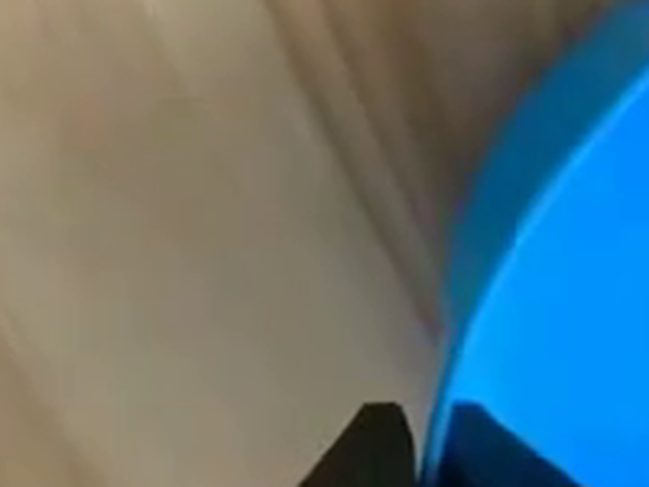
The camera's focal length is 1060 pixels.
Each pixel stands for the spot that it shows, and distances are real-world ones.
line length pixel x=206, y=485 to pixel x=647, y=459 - 6.4 cm
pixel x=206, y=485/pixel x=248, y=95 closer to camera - Pixel x=248, y=95
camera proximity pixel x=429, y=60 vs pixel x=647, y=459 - Pixel x=429, y=60
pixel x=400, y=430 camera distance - 9.7 cm
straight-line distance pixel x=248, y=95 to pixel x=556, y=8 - 3.9 cm
